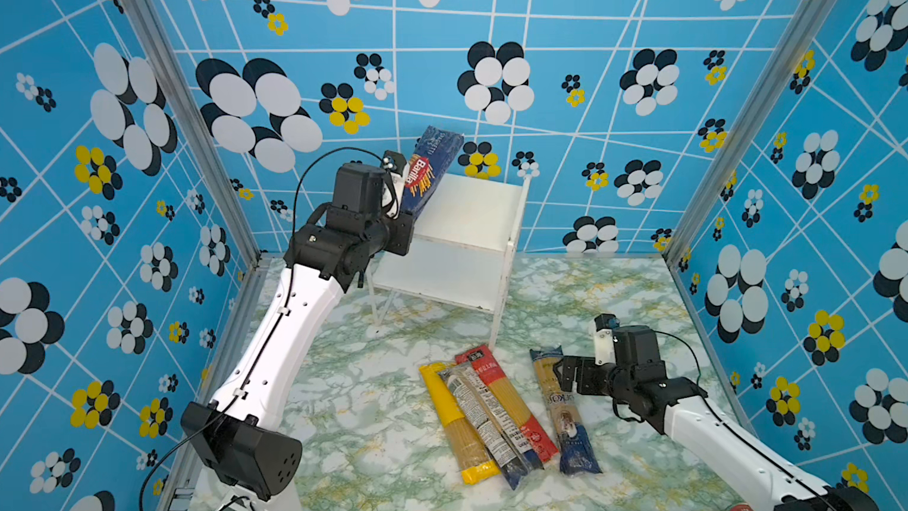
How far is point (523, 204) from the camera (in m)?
0.827
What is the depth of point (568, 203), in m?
1.143
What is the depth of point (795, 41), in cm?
80.2
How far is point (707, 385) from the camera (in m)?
0.971
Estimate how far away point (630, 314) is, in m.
1.100
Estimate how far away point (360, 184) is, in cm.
53.2
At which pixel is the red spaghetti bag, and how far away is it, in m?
(478, 359), 0.984 m
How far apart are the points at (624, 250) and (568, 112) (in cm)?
47.8
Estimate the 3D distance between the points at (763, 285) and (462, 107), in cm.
74.5
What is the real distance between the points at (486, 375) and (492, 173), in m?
0.490
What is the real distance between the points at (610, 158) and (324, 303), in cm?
82.3
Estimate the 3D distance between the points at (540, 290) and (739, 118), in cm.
56.8
